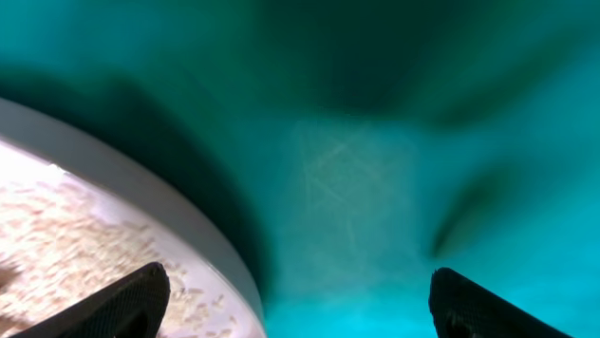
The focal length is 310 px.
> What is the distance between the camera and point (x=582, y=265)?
93 millimetres
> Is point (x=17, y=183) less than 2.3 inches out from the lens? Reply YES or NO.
NO
